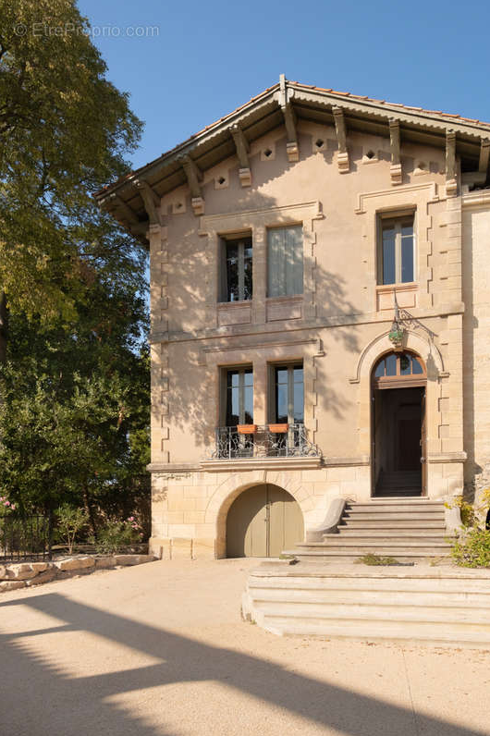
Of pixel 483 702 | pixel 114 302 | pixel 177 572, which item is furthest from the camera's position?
pixel 114 302

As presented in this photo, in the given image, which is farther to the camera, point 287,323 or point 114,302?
point 114,302

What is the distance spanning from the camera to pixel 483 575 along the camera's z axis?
28.9 feet

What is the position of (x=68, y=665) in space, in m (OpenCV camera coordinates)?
(-1.96, 3.31, 7.99)

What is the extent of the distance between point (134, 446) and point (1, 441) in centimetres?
338

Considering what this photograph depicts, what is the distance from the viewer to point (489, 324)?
47.8 ft

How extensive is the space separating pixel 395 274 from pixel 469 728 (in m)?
11.0

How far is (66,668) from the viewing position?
25.7 feet

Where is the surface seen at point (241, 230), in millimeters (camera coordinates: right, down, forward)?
(-75, -3184, 16640)

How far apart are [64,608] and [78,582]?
223 centimetres

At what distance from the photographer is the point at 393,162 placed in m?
15.3

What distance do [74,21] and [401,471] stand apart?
44.3 ft

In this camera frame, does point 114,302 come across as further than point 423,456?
Yes

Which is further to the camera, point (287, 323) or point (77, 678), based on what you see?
point (287, 323)

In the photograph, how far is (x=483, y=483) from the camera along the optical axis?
1411 centimetres

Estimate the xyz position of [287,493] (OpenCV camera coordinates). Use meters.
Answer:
(0.92, 2.75, 15.74)

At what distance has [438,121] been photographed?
14362 mm

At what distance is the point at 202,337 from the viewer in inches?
649

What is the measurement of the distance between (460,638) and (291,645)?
1941mm

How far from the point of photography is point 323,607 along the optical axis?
902 cm

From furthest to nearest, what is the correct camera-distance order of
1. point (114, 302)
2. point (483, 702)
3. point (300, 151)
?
point (114, 302), point (300, 151), point (483, 702)

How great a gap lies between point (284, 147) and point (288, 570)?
405 inches

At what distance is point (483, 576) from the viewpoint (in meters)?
8.80
